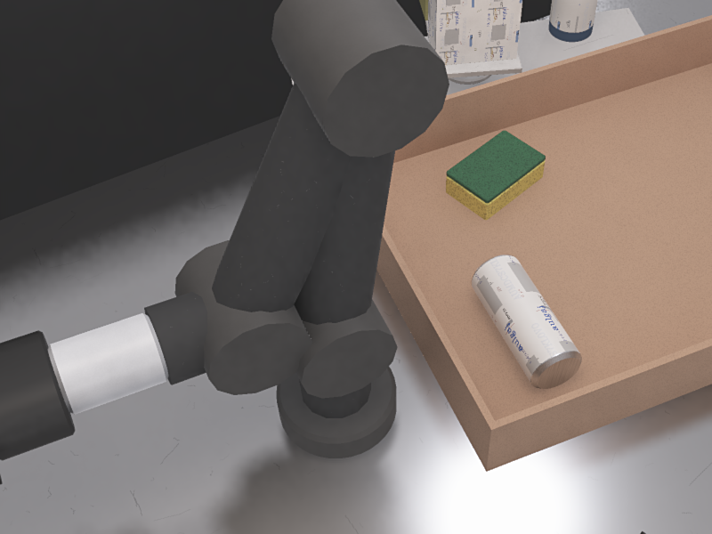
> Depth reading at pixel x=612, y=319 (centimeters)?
97.3 cm.
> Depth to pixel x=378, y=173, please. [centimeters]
66.5 cm.
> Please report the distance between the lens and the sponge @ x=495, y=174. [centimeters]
106.0 cm.
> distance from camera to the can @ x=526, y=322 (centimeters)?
91.2 cm.
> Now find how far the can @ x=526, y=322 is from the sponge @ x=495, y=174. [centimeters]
21.3 cm.
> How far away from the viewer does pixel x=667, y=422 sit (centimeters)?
90.0 cm.
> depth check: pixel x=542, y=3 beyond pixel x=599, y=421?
Yes.
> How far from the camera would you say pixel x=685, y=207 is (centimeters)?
106.3 cm.
